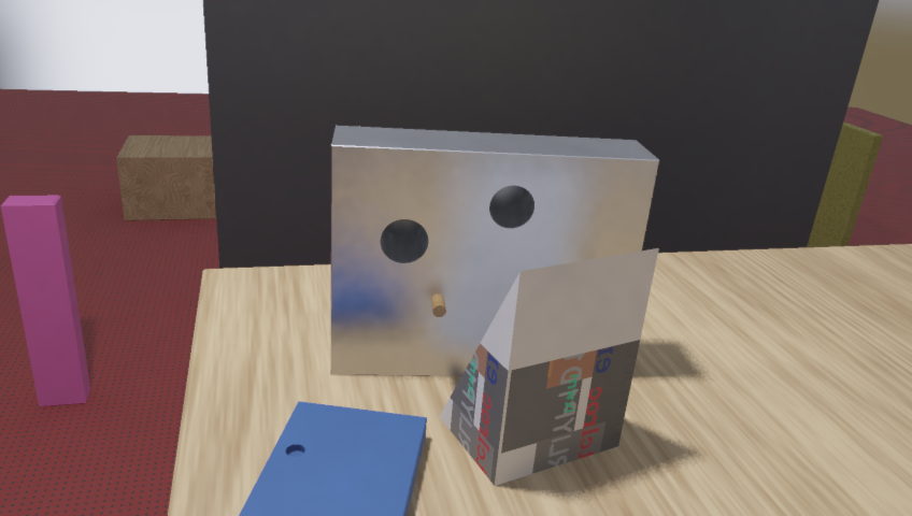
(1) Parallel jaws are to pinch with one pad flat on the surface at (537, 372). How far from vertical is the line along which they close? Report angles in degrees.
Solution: 90
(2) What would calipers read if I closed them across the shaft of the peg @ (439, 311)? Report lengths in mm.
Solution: 8
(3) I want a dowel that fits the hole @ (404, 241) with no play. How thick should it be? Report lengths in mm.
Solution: 28
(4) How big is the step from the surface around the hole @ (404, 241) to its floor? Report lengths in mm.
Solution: 41
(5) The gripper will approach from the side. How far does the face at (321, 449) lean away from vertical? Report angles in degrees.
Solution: 90
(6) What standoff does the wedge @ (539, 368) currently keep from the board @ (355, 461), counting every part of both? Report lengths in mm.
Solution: 16
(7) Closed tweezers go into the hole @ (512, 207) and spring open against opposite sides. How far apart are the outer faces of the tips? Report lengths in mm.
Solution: 26
